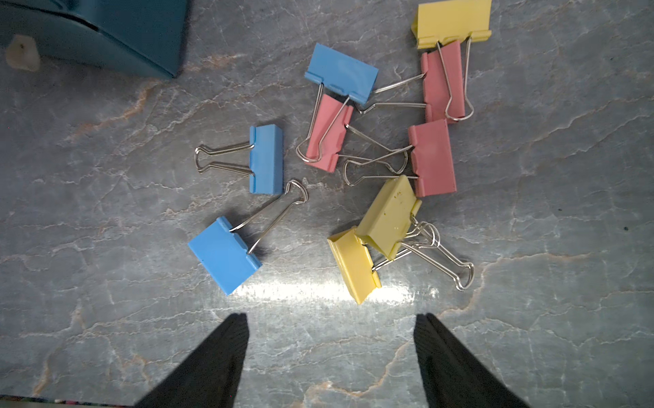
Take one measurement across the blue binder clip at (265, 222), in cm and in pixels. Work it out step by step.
Actual span ~ 9.8 cm
Opposite edges: (207, 270), (306, 189)
Apparent span = sqrt((306 - 207)**2 + (270 - 189)**2) = 128 px
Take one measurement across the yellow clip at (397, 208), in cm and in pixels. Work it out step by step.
Actual span ~ 5.2 cm
Opposite edges: (373, 247), (411, 187)
Apparent span = sqrt((411 - 373)**2 + (247 - 187)**2) = 71 px
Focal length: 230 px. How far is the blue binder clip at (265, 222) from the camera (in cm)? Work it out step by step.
Depth = focal length * actual span / apparent span = 230 * 9.8 / 128 = 17.6 cm
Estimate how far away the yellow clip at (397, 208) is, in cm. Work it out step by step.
Depth = focal length * actual span / apparent span = 230 * 5.2 / 71 = 16.8 cm
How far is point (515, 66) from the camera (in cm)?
17.9
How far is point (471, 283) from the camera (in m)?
0.19
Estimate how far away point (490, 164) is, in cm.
18.3
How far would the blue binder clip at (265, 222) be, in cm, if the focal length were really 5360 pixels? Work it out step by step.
Depth = focal length * actual span / apparent span = 5360 * 9.8 / 128 = 410.4 cm
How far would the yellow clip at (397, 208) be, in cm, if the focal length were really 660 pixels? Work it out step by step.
Depth = focal length * actual span / apparent span = 660 * 5.2 / 71 = 48.3 cm
